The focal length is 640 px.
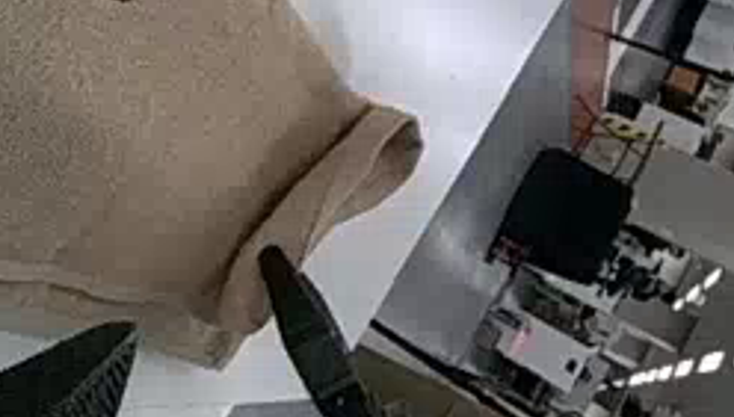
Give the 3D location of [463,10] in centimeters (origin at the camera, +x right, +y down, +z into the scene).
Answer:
(8.2, -16.8, 53.0)

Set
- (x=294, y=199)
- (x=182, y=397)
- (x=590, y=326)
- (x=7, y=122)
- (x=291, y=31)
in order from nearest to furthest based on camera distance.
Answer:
1. (x=7, y=122)
2. (x=291, y=31)
3. (x=294, y=199)
4. (x=182, y=397)
5. (x=590, y=326)

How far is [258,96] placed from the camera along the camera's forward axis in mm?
332

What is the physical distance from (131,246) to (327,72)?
0.463ft

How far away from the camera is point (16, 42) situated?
214 mm

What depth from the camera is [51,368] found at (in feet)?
0.534

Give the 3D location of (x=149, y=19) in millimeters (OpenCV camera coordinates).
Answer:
(-86, -76, 253)

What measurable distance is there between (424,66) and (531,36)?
0.837ft

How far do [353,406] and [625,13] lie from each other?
5569 millimetres

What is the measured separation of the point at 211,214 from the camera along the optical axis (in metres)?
0.352

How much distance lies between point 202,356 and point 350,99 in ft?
0.616

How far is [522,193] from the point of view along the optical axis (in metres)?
4.561

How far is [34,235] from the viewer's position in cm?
26.3

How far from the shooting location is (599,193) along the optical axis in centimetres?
423.2

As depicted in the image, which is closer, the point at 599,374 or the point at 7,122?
the point at 7,122

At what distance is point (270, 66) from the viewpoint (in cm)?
32.6

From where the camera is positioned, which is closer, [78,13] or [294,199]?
[78,13]

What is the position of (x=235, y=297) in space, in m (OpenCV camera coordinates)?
(-0.076, 0.051, 0.378)

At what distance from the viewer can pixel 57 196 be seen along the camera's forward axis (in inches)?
10.34

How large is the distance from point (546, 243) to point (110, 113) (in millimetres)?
4359

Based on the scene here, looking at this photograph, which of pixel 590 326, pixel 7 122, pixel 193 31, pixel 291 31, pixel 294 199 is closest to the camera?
pixel 7 122

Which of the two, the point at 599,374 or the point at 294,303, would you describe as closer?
the point at 294,303

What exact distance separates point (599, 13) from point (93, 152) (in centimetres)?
481.3
